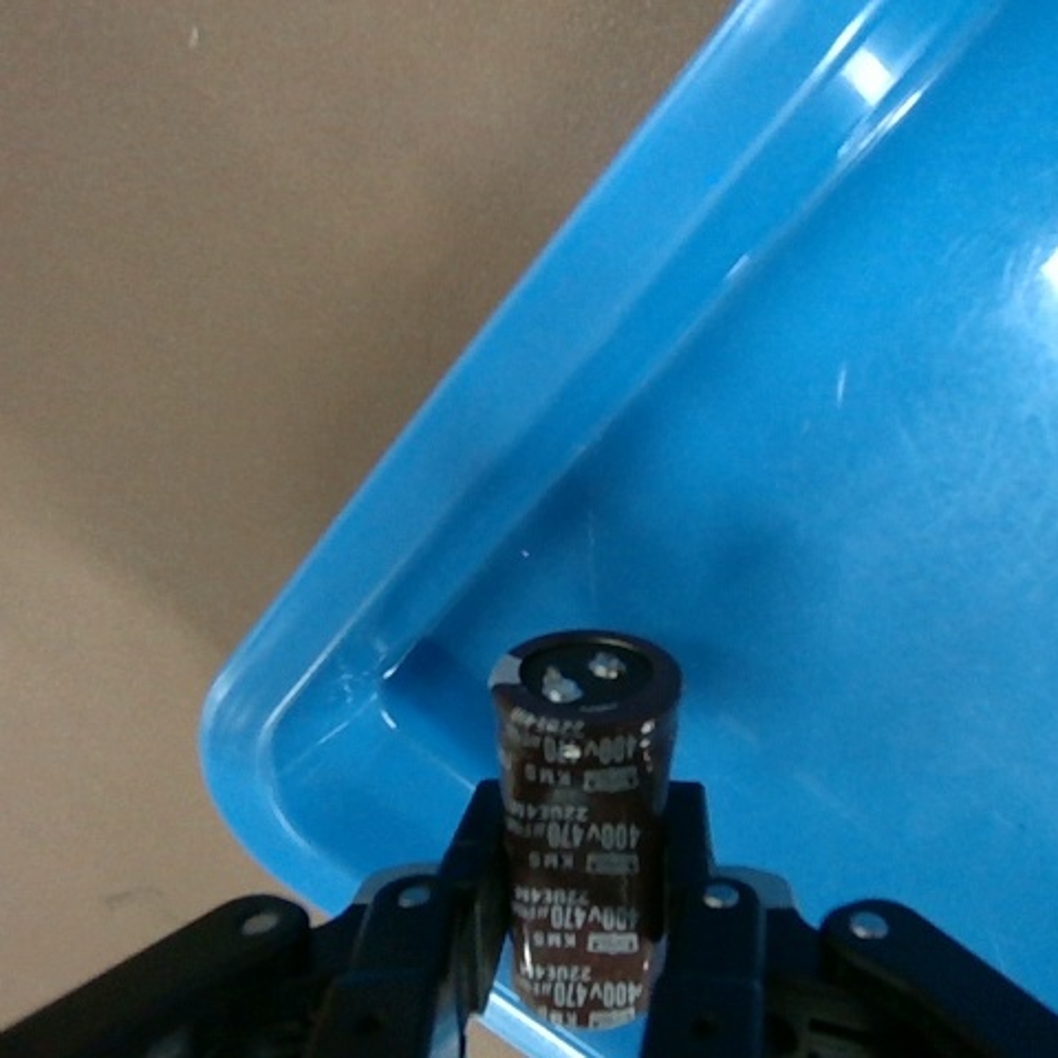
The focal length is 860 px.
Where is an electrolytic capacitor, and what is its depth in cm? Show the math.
Location: (583, 829)
Edge pixels: (505, 829), (660, 829)
Span in pixels = 660 - 505 = 155 px
Actual span ≈ 2.4 cm
Distance from the camera = focal length * actual span / span in pixels = 860 * 2.4 / 155 = 13.3 cm
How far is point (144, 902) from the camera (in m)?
0.227
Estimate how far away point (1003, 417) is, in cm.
13.8
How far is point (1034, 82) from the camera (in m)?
0.118
